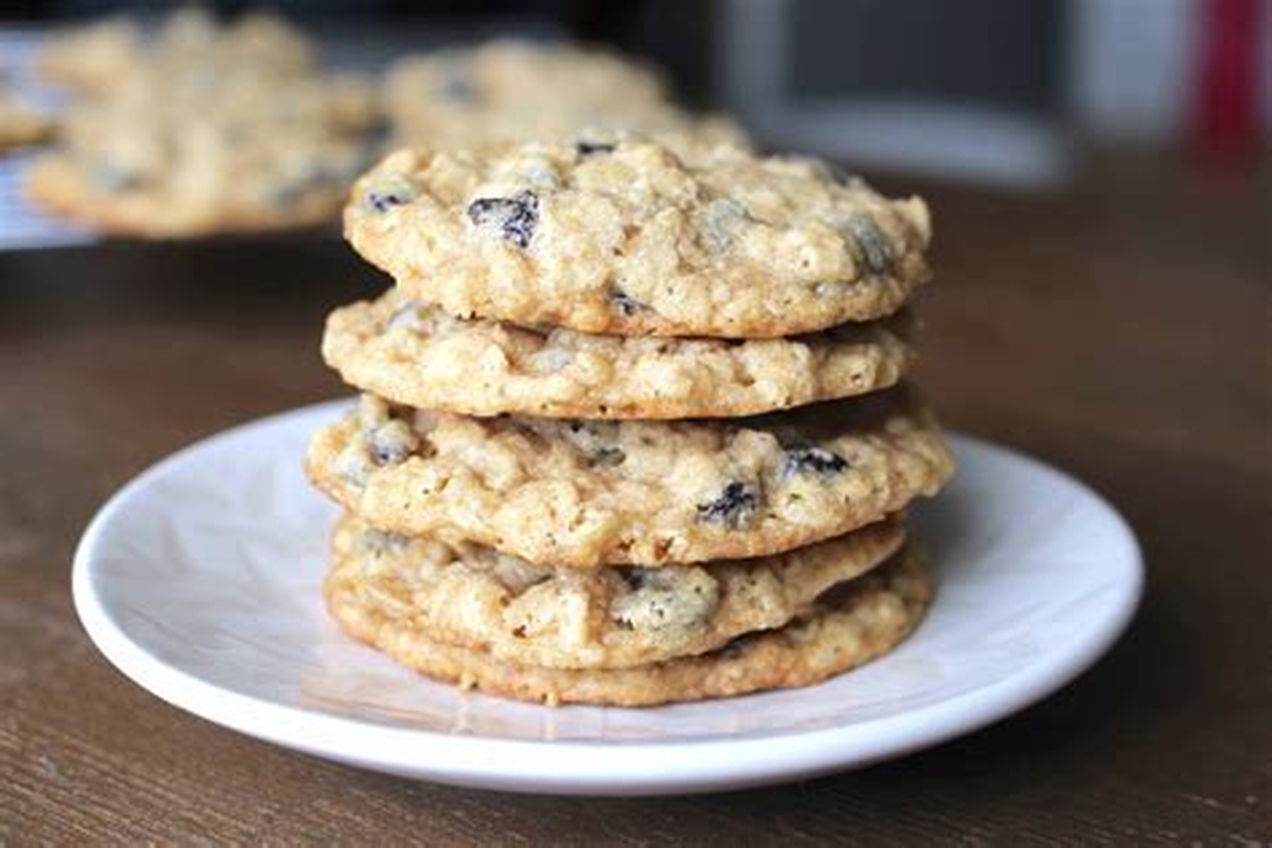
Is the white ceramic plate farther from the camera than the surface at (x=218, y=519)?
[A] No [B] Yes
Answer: A
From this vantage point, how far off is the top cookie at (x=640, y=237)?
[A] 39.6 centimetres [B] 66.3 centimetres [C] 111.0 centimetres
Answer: A
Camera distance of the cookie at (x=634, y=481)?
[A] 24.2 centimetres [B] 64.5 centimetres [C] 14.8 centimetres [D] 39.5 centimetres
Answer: D
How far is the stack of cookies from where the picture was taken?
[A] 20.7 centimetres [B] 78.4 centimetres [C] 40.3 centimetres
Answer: C
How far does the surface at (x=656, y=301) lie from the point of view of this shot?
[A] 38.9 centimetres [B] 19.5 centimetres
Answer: A
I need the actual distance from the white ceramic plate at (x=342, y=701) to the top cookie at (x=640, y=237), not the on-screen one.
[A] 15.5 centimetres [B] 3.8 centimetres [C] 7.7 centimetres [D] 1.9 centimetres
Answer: C
